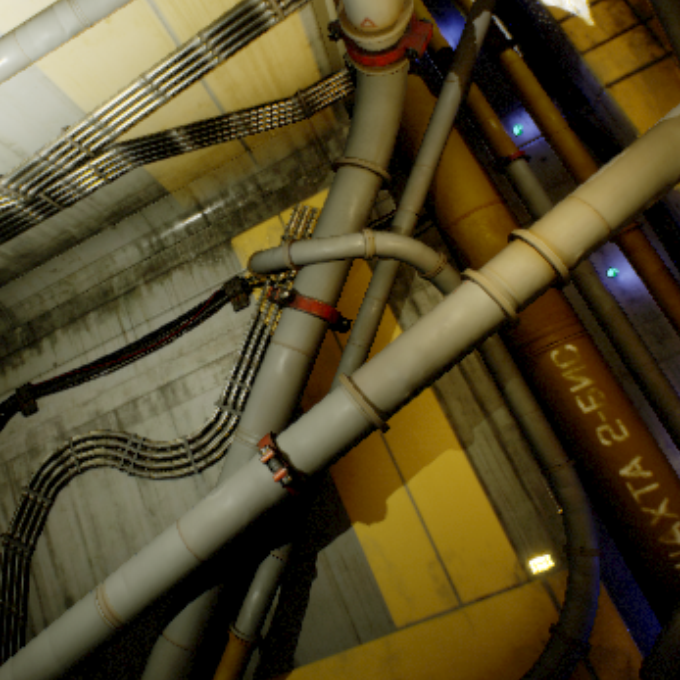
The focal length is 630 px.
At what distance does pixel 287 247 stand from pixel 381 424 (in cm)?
199

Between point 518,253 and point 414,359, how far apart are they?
1251 mm

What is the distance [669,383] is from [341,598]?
3.73 m

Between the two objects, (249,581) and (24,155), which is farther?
(249,581)

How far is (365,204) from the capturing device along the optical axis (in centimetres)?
649

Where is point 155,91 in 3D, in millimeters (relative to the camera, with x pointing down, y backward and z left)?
(-2236, -5306, 1660)

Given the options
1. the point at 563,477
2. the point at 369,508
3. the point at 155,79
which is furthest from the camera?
the point at 369,508

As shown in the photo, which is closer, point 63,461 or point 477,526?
point 477,526

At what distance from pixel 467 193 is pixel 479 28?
184 centimetres

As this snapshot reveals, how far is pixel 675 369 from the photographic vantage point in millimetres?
6846

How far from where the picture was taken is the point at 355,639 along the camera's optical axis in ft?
21.0

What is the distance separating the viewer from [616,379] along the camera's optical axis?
641 cm

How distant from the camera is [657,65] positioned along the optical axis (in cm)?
693

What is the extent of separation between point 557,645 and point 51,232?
6.45 m

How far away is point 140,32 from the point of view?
4.79 meters

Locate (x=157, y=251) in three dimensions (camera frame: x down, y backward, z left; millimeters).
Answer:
(-1101, -7471, 2285)

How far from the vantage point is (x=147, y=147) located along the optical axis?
6.01 meters

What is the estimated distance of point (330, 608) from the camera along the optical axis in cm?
649

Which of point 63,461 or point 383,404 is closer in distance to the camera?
point 383,404

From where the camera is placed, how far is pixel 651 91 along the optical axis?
6.90 metres

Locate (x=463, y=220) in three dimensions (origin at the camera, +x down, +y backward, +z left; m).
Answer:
(-1.25, -6.72, -1.22)

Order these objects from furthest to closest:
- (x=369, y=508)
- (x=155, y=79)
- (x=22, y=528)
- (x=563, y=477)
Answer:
1. (x=22, y=528)
2. (x=369, y=508)
3. (x=563, y=477)
4. (x=155, y=79)

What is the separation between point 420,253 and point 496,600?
332 centimetres
